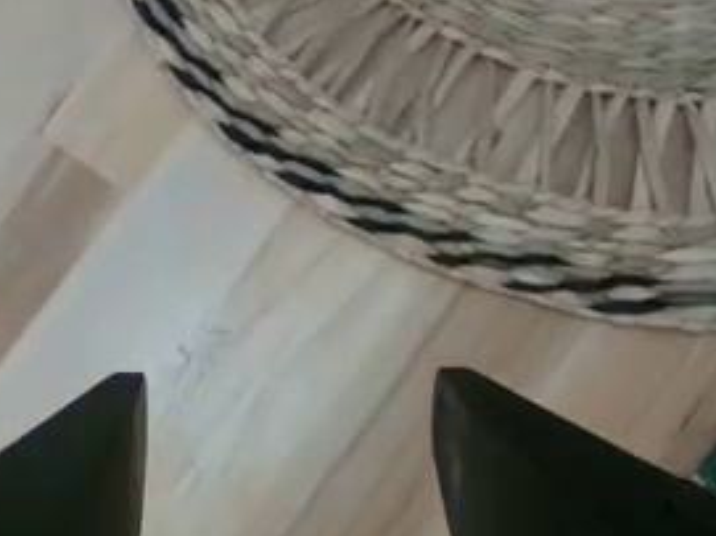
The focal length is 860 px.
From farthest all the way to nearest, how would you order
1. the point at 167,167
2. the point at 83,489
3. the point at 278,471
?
the point at 167,167 → the point at 278,471 → the point at 83,489

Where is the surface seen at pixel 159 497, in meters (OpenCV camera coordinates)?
(-0.057, 0.065, 0.238)

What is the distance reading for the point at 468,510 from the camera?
9.8 cm

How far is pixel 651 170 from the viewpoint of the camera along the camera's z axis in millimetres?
252

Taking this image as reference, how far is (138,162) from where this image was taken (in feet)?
0.852

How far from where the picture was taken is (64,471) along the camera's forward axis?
73 mm

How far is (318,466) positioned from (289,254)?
6.1 cm

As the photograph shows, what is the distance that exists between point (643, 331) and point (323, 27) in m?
0.127

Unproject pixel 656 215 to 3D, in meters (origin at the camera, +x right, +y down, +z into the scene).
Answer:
(0.079, -0.014, 0.248)

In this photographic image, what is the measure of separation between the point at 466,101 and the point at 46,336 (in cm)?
14.3

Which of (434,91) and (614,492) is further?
(434,91)

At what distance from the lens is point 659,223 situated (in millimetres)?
248

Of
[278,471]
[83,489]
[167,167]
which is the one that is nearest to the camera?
[83,489]

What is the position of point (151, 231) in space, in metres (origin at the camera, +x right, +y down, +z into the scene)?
(-0.063, -0.011, 0.255)

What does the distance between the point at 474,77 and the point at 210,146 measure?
0.266 ft

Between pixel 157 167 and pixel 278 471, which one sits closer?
pixel 278 471

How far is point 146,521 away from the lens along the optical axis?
0.776 ft

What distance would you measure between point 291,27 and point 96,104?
0.066m

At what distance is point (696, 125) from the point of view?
0.254 m

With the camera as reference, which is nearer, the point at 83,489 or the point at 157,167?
the point at 83,489

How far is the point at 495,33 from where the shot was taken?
26.1 centimetres

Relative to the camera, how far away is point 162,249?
0.832ft
